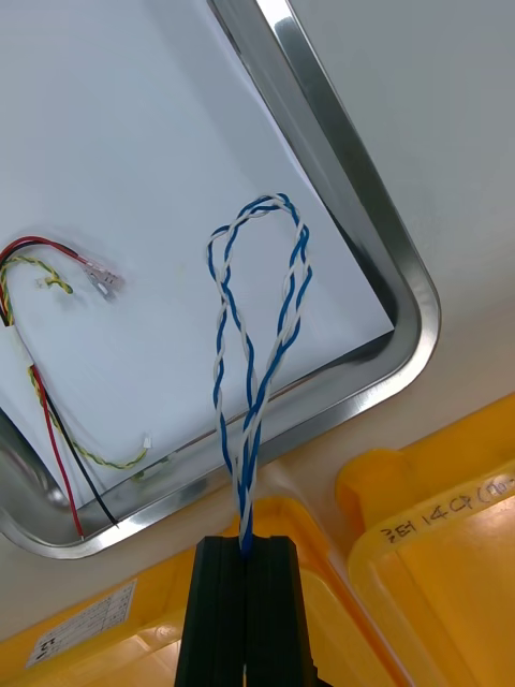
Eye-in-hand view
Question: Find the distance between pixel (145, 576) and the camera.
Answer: 263mm

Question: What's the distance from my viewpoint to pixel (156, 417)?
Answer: 239mm

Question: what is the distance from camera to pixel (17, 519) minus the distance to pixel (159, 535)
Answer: -36mm

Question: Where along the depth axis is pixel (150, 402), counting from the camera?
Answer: 237mm

